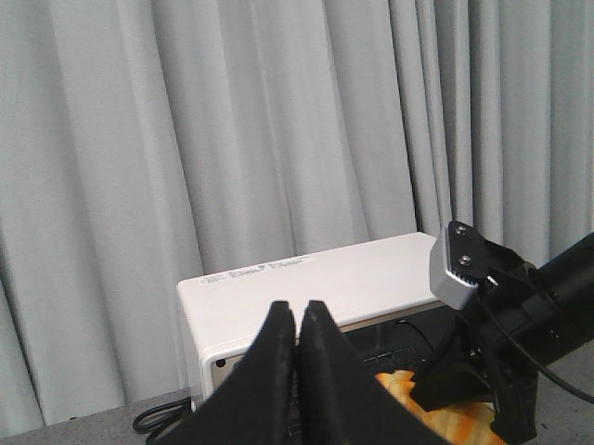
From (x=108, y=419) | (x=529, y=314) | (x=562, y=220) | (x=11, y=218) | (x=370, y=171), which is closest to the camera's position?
(x=529, y=314)

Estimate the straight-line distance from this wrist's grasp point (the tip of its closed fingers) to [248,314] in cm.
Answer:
33.8

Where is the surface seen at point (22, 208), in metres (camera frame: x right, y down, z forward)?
(-0.345, 0.005, 0.581)

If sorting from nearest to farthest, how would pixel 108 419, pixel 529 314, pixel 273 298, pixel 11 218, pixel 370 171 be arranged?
pixel 529 314, pixel 273 298, pixel 11 218, pixel 108 419, pixel 370 171

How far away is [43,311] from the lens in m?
0.607

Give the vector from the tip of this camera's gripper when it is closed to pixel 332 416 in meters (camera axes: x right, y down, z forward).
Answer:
(0.005, -0.003, -0.050)

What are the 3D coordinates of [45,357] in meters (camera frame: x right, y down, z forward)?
(-0.335, 0.205, 0.615)

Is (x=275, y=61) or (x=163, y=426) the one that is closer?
(x=163, y=426)

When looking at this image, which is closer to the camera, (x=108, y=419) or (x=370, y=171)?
(x=108, y=419)

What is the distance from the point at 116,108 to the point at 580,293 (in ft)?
1.875

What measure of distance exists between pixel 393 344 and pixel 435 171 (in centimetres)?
34.8

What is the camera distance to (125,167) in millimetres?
640

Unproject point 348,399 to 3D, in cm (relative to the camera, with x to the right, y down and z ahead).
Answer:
(0.8, 3.0, 7.1)

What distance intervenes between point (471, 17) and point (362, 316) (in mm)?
625

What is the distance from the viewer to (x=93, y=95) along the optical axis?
613 millimetres

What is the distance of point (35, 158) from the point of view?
581mm

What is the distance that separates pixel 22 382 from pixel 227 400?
0.677 meters

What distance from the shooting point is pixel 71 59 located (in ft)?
1.964

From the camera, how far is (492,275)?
29.8 cm

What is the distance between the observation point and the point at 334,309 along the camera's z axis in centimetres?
43.8

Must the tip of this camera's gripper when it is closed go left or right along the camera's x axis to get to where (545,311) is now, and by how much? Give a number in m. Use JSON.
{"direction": "right", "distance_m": 0.154}

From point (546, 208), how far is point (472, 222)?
14.6cm

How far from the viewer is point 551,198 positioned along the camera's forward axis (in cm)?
92.9

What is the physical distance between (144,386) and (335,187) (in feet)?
1.370

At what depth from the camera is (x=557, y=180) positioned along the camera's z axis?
0.925 metres

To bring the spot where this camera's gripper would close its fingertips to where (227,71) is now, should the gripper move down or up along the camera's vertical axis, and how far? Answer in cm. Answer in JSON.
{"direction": "up", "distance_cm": 21.8}

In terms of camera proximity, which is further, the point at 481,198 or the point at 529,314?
the point at 481,198
